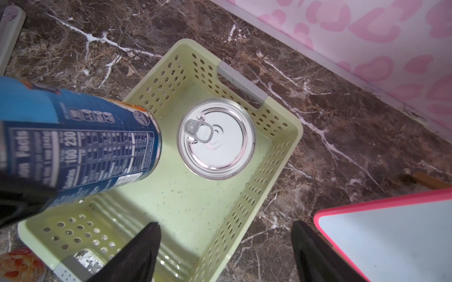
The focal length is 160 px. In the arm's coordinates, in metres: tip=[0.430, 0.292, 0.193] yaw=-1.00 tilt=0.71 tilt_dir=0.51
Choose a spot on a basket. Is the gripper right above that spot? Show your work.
Basket: pixel (204, 212)
Going straight down, the gripper lands at: (218, 200)
Offset right in the picture ≈ -0.023 m
Offset up in the picture ≈ -0.017 m
Picture right, in the arm's axes = (cos(yaw), sin(yaw)) = (cos(-1.00), sin(-1.00)) = (0.540, -0.841)
Picture up, in the arm's axes = (-sin(yaw), cos(yaw)) = (0.841, 0.540)
Move = offset right × picture right + offset up × picture up = -0.023 × (0.540, -0.841) + (-0.017) × (0.841, 0.540) = (-0.027, 0.010) m
Target = tip + move = (0.430, 0.292) + (-0.027, 0.010) = (0.403, 0.302) m
Length of the move = √((-0.027)² + 0.010²) = 0.029 m
Lined up (within 0.02 m)? 0.029 ≥ 0.02, so no
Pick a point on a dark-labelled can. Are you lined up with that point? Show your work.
Dark-labelled can: pixel (82, 143)
Going straight down, the gripper lands at: (218, 200)
Offset right in the picture ≈ -0.081 m
Offset up in the picture ≈ 0.045 m
Picture right, in the arm's axes = (cos(yaw), sin(yaw)) = (cos(-1.00), sin(-1.00)) = (0.540, -0.841)
Picture up, in the arm's axes = (-sin(yaw), cos(yaw)) = (0.841, 0.540)
Move = offset right × picture right + offset up × picture up = -0.081 × (0.540, -0.841) + 0.045 × (0.841, 0.540) = (-0.006, 0.092) m
Target = tip + move = (0.430, 0.292) + (-0.006, 0.092) = (0.424, 0.384) m
Length of the move = √((-0.006)² + 0.092²) = 0.092 m
Lined up (within 0.02 m)? 0.092 ≥ 0.02, so no
